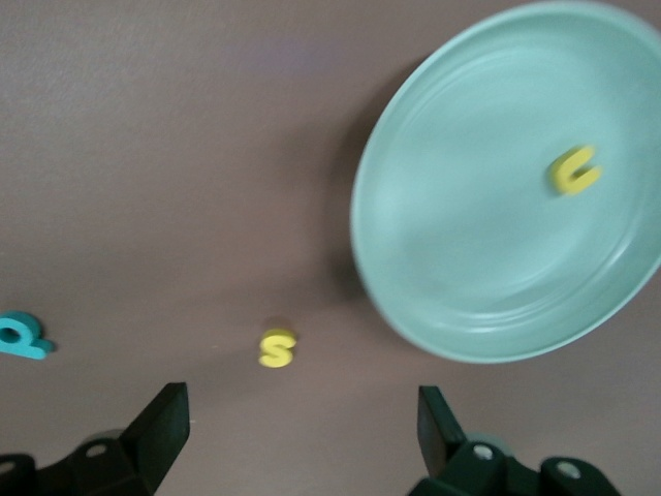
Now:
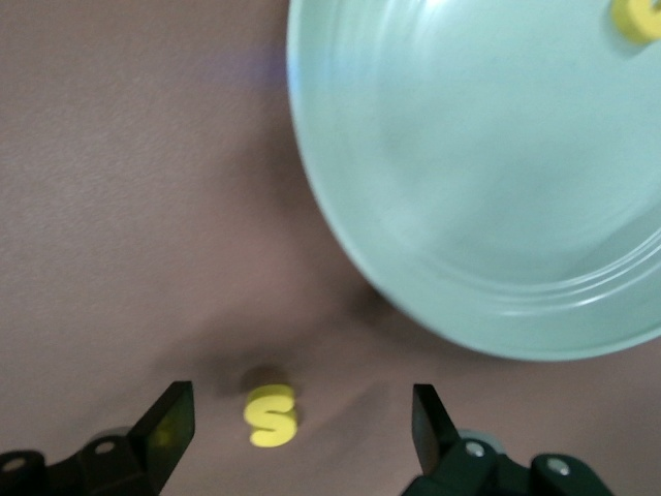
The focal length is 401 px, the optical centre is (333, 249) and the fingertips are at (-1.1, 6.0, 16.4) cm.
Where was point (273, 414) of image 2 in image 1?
[278, 348]
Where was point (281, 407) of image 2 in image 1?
[285, 344]
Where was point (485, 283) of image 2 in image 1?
[430, 303]
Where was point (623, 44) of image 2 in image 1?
[550, 190]
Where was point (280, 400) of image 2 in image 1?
[285, 340]
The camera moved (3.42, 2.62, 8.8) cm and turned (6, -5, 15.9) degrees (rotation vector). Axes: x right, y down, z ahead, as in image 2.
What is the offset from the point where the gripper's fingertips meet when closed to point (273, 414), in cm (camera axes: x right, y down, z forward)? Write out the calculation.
Match in image 1: (278, 348)
Lens distortion: small
Without the rotation = (278, 348) rotated by (-6, 5, -15.9) degrees = (348, 400)
Parallax in x = 348 − 273 = 75 px
Pixels from centre = 348 − 333 = 15 px
Depth = (focal length × move right − pixels from centre × move ahead) / parallax = (401 × 3.42 − 15 × 8.8) / 75 = (1371.42 − 132) / 75 = 1239.42 / 75 = 16.5 cm
Right of the camera = (x − centre x) × depth / focal length = (273 − 333) × 16.5 / 401 = -2.5 cm
Down from the camera = (y − centre y) × depth / focal length = (414 − 249) × 16.5 / 401 = 6.8 cm
Offset = (right, down, depth) − fingertips = (-2.5, 6.8, 16.5) − (-1.1, 6.0, 16.4) = (-1.4, 0.8, 0.1) cm
Between the fingers? yes
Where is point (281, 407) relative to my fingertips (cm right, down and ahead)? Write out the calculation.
Match in image 1: (285, 344)
Lens distortion: small
Without the rotation = (285, 344) rotated by (-6, 5, -15.9) degrees = (353, 394)
Parallax in x = 353 − 281 = 72 px
Pixels from centre = 353 − 333 = 20 px
Depth = (focal length × move right − pixels from centre × move ahead) / parallax = (401 × 3.42 − 20 × 8.8) / 72 = (1371.42 − 176) / 72 = 1195.42 / 72 = 16.6 cm
Right of the camera = (x − centre x) × depth / focal length = (281 − 333) × 16.6 / 401 = -2.2 cm
Down from the camera = (y − centre y) × depth / focal length = (407 − 249) × 16.6 / 401 = 6.5 cm
Offset = (right, down, depth) − fingertips = (-2.2, 6.5, 16.6) − (-1.1, 6.0, 16.4) = (-1.1, 0.5, 0.2) cm
Between the fingers? yes
